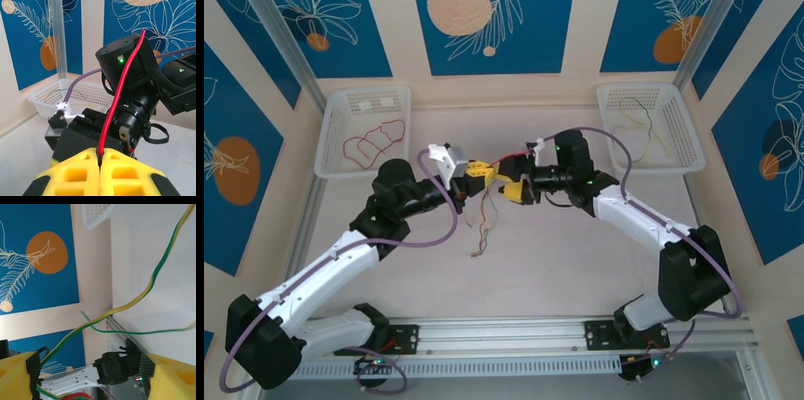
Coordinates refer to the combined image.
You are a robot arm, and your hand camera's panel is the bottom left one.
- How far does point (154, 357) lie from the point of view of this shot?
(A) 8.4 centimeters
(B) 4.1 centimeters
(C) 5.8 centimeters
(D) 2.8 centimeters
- (A) 8.4 centimeters
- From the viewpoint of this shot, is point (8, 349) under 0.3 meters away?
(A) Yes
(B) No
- (A) Yes
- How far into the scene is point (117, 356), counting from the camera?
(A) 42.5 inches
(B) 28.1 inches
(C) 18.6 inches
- (C) 18.6 inches
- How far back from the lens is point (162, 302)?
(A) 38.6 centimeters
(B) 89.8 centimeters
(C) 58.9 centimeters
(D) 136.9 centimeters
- (A) 38.6 centimeters
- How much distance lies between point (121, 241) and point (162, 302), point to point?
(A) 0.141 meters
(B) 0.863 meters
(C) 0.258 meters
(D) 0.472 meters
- (C) 0.258 meters
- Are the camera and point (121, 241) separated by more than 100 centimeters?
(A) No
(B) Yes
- (A) No
